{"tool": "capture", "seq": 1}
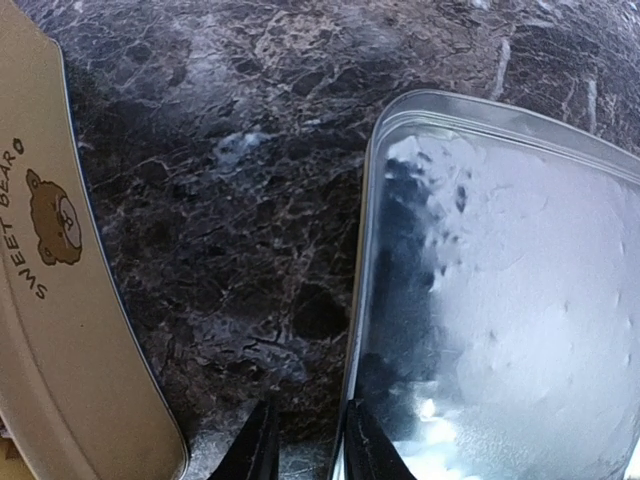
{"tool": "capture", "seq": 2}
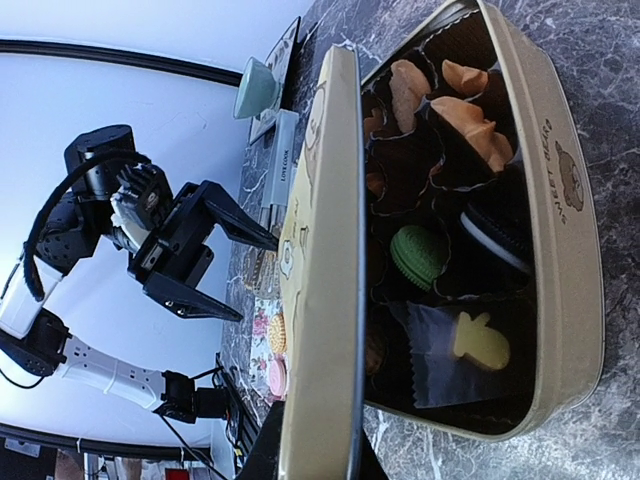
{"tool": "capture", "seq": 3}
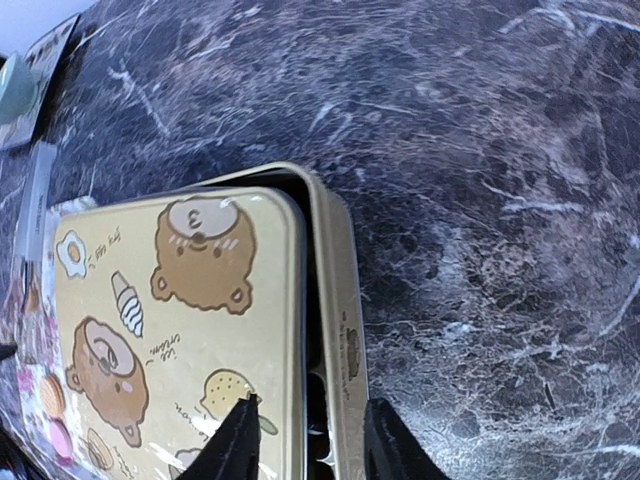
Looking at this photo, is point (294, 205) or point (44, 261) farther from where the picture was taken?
point (44, 261)
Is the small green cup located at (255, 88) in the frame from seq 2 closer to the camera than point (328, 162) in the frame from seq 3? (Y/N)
N.
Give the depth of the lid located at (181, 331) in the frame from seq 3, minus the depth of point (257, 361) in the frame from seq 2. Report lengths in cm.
-31.9
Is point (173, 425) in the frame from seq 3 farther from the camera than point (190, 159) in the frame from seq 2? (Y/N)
N.
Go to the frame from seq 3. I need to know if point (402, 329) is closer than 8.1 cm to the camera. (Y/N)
N.
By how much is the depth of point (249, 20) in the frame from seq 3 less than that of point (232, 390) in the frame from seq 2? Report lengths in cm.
36.6
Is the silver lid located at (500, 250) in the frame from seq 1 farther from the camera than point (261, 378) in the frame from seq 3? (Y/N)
N.
